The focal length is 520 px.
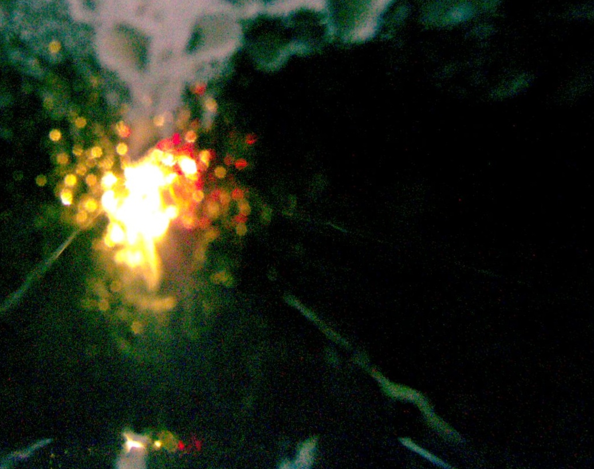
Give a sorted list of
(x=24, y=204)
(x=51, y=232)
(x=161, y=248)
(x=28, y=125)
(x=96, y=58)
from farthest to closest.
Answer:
1. (x=96, y=58)
2. (x=28, y=125)
3. (x=24, y=204)
4. (x=51, y=232)
5. (x=161, y=248)

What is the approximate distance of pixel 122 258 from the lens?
9326 mm

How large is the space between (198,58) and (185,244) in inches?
2444

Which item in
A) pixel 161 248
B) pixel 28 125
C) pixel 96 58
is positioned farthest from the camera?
pixel 96 58

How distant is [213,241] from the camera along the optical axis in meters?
11.8

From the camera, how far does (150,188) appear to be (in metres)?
38.0

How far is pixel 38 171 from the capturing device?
36.9 metres

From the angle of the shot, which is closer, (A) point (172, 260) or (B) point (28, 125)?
(A) point (172, 260)

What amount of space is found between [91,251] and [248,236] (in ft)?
13.3

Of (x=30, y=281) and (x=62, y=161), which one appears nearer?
(x=30, y=281)

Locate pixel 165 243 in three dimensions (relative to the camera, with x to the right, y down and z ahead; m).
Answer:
(-2.83, 0.24, 11.48)

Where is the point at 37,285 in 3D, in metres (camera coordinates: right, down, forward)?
(-3.73, 0.82, 7.17)

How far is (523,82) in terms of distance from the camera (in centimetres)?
2597

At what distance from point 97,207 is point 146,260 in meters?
14.8

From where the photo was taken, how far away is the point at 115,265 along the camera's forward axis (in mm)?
8781

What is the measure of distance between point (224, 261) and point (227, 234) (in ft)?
11.5

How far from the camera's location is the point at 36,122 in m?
35.9

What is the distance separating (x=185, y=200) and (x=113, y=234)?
1329 inches

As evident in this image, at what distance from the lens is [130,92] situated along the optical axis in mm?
73320

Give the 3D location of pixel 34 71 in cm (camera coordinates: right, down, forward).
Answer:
(-1588, -1006, 2902)

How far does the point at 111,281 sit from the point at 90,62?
1543 inches

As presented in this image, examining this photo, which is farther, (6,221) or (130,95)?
(130,95)

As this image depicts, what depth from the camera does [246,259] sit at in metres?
9.66
